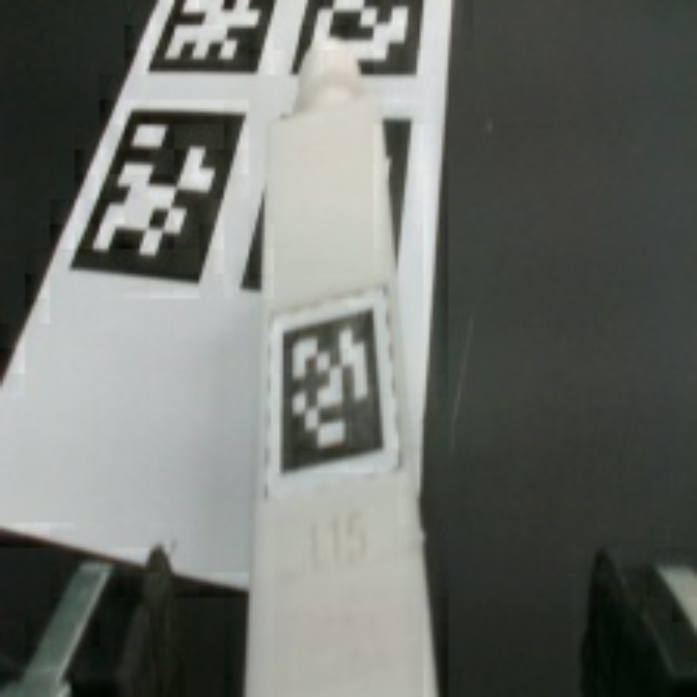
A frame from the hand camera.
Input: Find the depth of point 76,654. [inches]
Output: 2.6
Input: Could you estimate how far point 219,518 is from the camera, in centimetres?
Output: 12.6
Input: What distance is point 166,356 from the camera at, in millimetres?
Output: 147
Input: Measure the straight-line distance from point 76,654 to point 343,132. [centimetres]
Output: 8.6
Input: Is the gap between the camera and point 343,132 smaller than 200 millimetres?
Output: yes
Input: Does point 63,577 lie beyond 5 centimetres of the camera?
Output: yes
